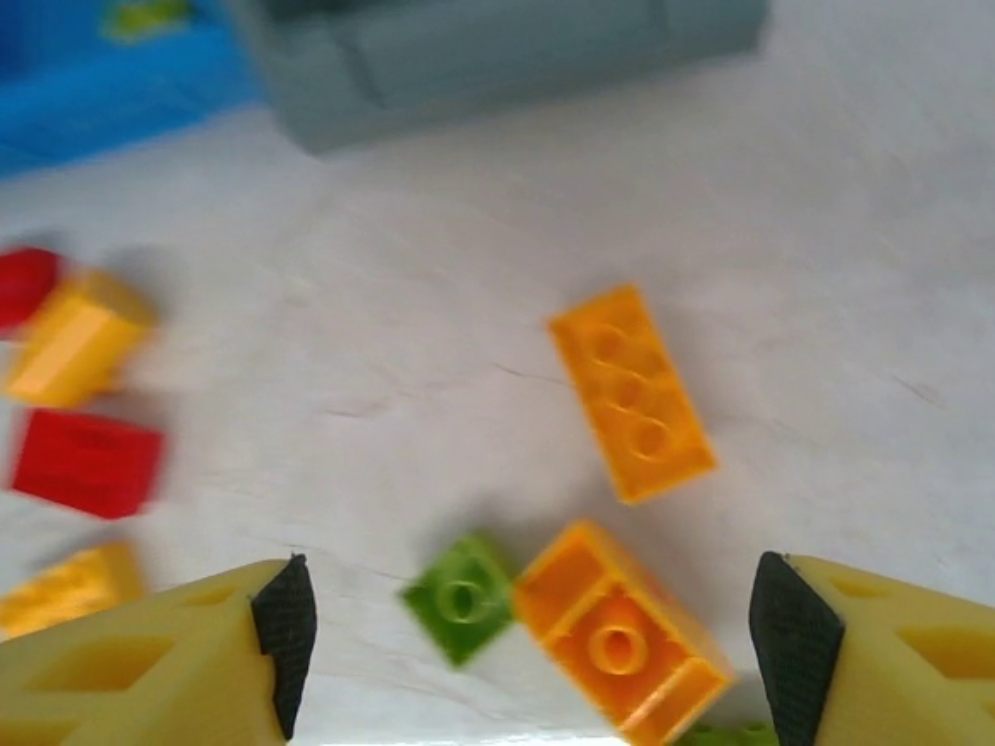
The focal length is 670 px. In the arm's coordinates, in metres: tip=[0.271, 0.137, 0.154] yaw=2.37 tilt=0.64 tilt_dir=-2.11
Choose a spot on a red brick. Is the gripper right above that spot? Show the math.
Red brick: at (86, 462)
Going straight down, the gripper lands at: (599, 507)
Gap right in the image ~ -0.184 m
Gap up in the image ~ 0.017 m
Image right, in the arm's axes = (cos(yaw), sin(yaw)) = (cos(2.37), sin(2.37)) = (-0.717, 0.697)
Image up, in the arm's axes = (-sin(yaw), cos(yaw)) = (-0.697, -0.717)
Move = gap right * image right + gap up * image up = -0.184 * (-0.717, 0.697) + 0.017 * (-0.697, -0.717) = (0.120, -0.140) m
Target = tip + move = (0.271, 0.137) + (0.120, -0.140) = (0.391, -0.003) m
Length of the move = sqrt(0.120**2 + (-0.140)**2) = 0.184 m
Lined up (within 0.02 m)? 0.184 >= 0.02, so no
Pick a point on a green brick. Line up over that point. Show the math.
Green brick: at (462, 598)
Going straight down, the gripper lands at: (599, 507)
Gap right in the image ~ -0.044 m
Gap up in the image ~ -0.027 m
Image right, in the arm's axes = (cos(yaw), sin(yaw)) = (cos(2.37), sin(2.37)) = (-0.717, 0.697)
Image up, in the arm's axes = (-sin(yaw), cos(yaw)) = (-0.697, -0.717)
Move = gap right * image right + gap up * image up = -0.044 * (-0.717, 0.697) + (-0.027) * (-0.697, -0.717) = (0.050, -0.011) m
Target = tip + move = (0.271, 0.137) + (0.050, -0.011) = (0.321, 0.126) m
Length of the move = sqrt(0.050**2 + (-0.011)**2) = 0.051 m
Lined up already (within 0.02 m)? 0.051 >= 0.02, so no
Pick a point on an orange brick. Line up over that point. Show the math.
Orange brick: at (622, 634)
Going straight down, the gripper lands at: (599, 507)
Gap right in the image ~ 0.007 m
Gap up in the image ~ -0.032 m
Image right, in the arm's axes = (cos(yaw), sin(yaw)) = (cos(2.37), sin(2.37)) = (-0.717, 0.697)
Image up, in the arm's axes = (-sin(yaw), cos(yaw)) = (-0.697, -0.717)
Move = gap right * image right + gap up * image up = 0.007 * (-0.717, 0.697) + (-0.032) * (-0.697, -0.717) = (0.017, 0.028) m
Target = tip + move = (0.271, 0.137) + (0.017, 0.028) = (0.288, 0.165) m
Length of the move = sqrt(0.017**2 + 0.028**2) = 0.033 m
Lined up already (within 0.02 m)? 0.033 >= 0.02, so no
